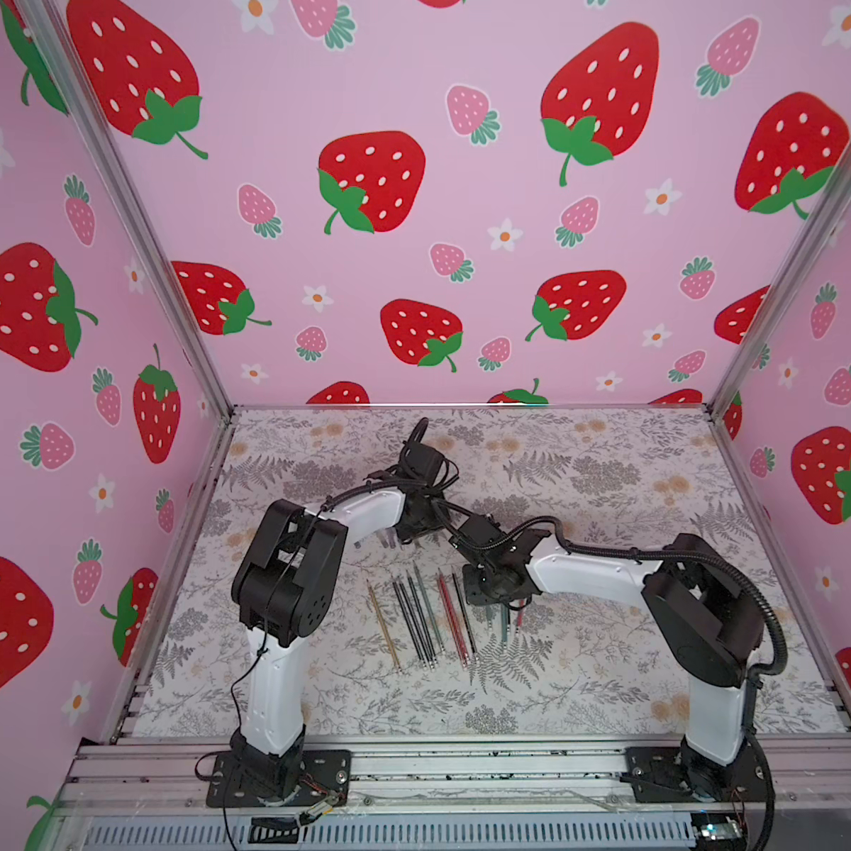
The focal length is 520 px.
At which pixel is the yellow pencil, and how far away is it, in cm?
(374, 596), 94.1 cm
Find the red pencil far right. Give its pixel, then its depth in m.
(459, 640), 0.887 m
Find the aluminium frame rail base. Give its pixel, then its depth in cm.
(125, 792), 75.8 cm
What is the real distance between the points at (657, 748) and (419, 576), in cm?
46.5
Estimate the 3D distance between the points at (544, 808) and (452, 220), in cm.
95.8
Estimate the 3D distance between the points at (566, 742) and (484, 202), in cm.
90.3
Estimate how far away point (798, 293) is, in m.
1.01
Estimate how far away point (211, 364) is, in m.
1.16
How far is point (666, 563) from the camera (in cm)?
53.7
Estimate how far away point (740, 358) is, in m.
1.16
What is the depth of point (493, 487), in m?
1.09
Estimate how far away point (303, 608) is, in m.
0.54
